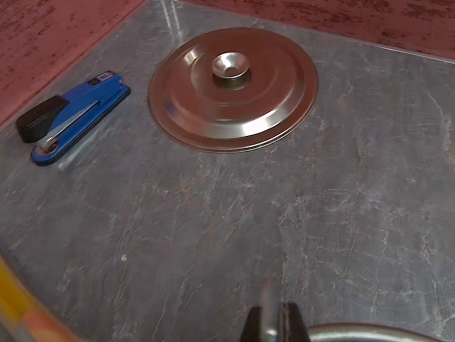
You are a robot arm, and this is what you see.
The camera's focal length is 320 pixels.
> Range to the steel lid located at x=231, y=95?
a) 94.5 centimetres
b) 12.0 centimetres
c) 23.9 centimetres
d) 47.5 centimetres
d
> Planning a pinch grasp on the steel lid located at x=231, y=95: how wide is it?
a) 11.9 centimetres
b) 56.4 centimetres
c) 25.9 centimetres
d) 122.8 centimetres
c
